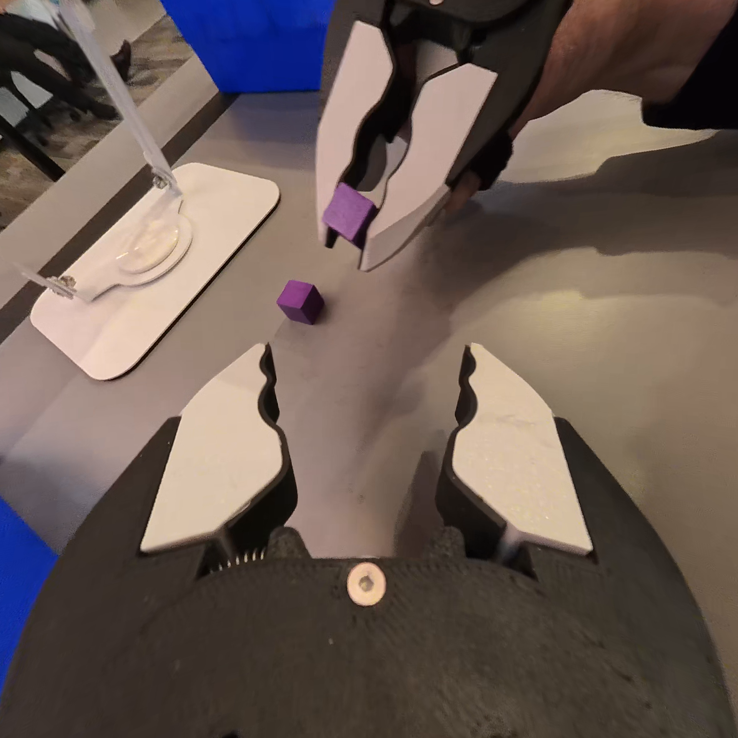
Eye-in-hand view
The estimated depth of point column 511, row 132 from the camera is 15 centimeters.
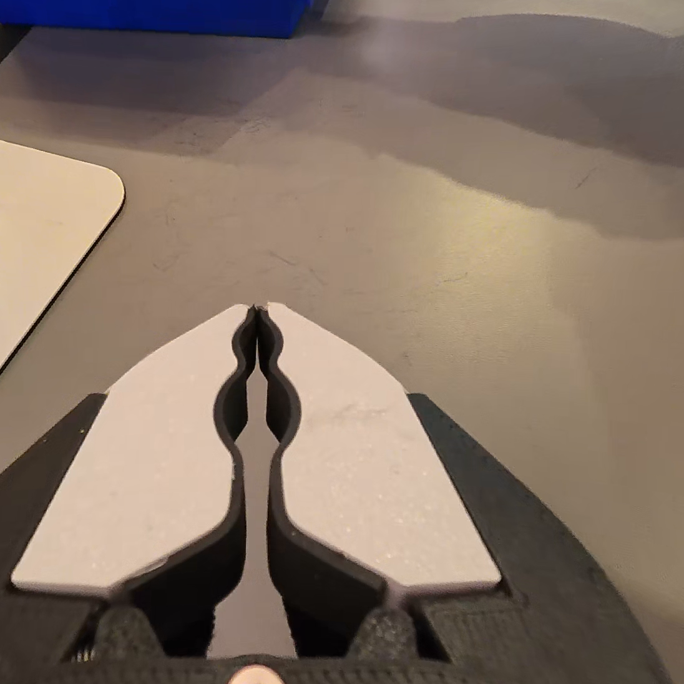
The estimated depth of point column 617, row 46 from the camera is 35 centimeters.
